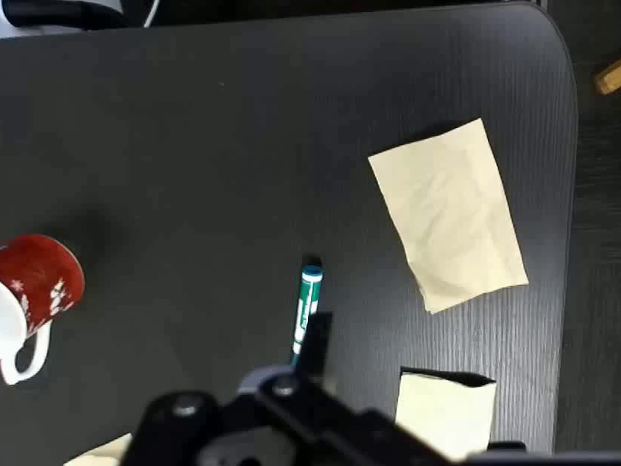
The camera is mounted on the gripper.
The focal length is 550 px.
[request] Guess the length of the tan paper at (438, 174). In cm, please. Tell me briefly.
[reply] It's 16.4cm long.
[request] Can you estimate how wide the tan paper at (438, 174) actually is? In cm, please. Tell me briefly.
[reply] roughly 10.6cm
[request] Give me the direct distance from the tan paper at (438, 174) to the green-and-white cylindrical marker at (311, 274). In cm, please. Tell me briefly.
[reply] Best guess: 15.9cm.
